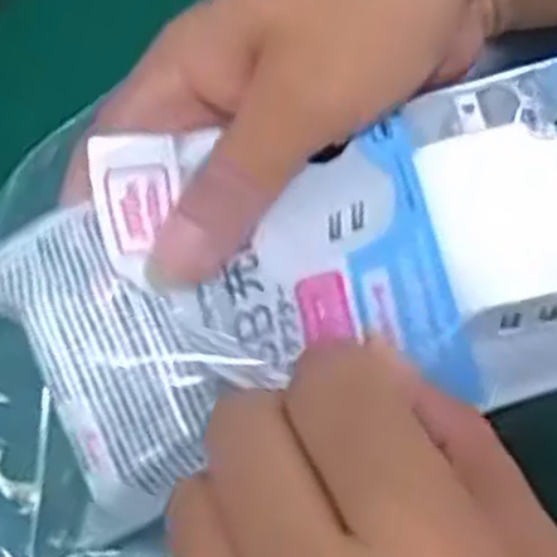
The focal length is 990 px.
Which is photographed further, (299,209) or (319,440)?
(299,209)

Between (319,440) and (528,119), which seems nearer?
(319,440)

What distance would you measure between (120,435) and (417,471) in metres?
0.103

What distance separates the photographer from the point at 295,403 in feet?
0.623

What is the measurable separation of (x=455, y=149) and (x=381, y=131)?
19 mm

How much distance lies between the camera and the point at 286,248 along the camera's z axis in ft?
0.855

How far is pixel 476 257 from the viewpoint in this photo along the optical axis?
0.784ft

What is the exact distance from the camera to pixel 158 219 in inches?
10.51

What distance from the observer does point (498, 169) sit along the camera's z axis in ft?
0.808

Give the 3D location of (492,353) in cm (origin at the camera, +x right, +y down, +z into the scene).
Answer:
(5.1, 1.8, 24.6)

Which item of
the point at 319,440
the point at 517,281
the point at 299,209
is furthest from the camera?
the point at 299,209

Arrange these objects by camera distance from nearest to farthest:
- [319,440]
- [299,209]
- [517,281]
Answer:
[319,440]
[517,281]
[299,209]

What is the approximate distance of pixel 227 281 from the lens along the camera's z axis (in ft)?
0.868

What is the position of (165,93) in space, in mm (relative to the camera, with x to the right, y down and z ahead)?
(-30, -49, 259)

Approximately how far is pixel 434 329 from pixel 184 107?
0.289 ft

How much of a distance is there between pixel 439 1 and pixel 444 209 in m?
0.055

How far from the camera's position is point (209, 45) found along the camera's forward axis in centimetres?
25.4

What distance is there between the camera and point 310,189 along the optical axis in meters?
0.261

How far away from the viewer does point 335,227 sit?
256 millimetres

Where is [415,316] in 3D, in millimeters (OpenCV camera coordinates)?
(32, 9, 237)

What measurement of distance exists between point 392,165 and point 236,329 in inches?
2.31

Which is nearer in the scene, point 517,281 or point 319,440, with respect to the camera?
point 319,440
